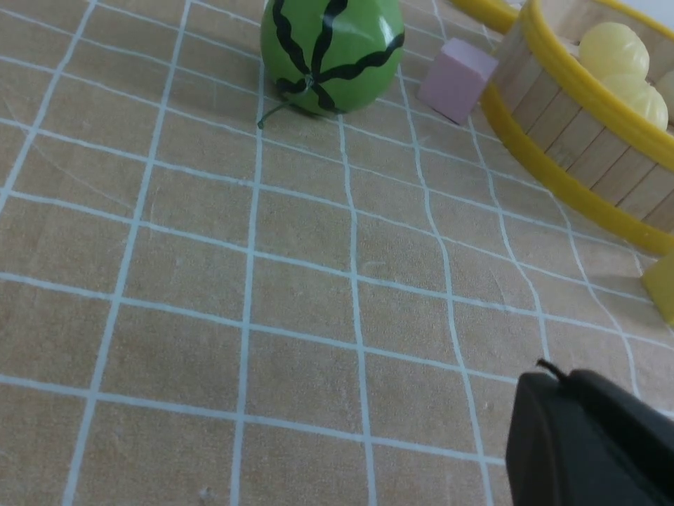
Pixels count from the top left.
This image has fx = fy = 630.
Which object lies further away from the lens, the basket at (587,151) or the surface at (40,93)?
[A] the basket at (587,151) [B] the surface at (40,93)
A
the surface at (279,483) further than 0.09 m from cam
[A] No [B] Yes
B
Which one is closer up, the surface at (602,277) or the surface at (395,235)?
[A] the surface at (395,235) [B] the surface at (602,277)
A
